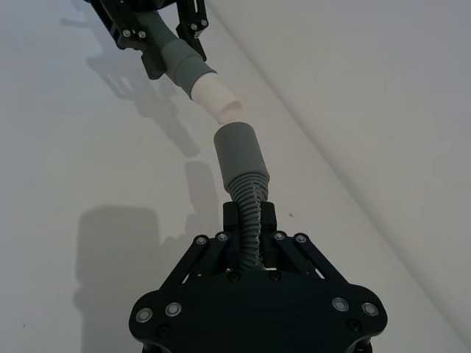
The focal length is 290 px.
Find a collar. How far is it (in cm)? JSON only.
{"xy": [237, 151], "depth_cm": 18.0}
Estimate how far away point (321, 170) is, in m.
0.48
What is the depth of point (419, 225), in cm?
48.1
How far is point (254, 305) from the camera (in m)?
0.10
